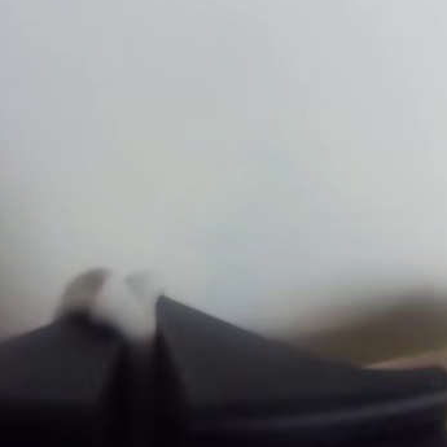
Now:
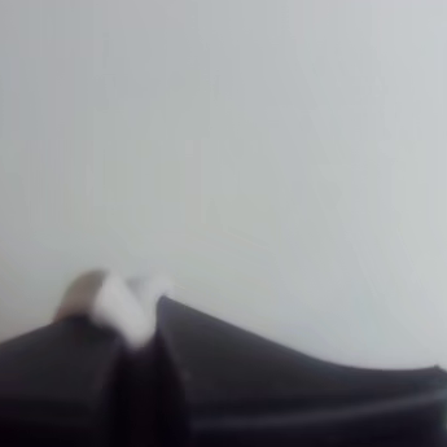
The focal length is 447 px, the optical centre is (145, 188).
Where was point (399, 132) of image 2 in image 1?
out of view
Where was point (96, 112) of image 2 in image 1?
out of view
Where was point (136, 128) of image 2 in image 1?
out of view
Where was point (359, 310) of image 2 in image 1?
[337, 25]
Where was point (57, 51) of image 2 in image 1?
out of view
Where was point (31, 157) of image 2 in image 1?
out of view
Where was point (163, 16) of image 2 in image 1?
out of view
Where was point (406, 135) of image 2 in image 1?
out of view
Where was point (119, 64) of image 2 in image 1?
out of view
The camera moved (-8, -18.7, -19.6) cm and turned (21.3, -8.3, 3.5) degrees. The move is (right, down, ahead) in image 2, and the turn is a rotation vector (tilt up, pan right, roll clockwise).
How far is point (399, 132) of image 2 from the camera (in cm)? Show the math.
In image 1: out of view, so can't triangulate
Depth by eye ≈ 48.6 cm
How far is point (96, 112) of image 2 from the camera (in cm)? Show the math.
In image 1: out of view, so can't triangulate
Depth by eye ≈ 58.1 cm
